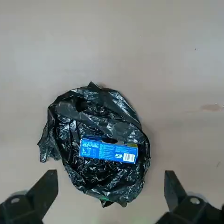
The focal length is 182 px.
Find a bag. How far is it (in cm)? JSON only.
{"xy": [97, 126], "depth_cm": 50.9}
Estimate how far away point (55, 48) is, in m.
0.552
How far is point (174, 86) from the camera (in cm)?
57.6
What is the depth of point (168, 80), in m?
0.572
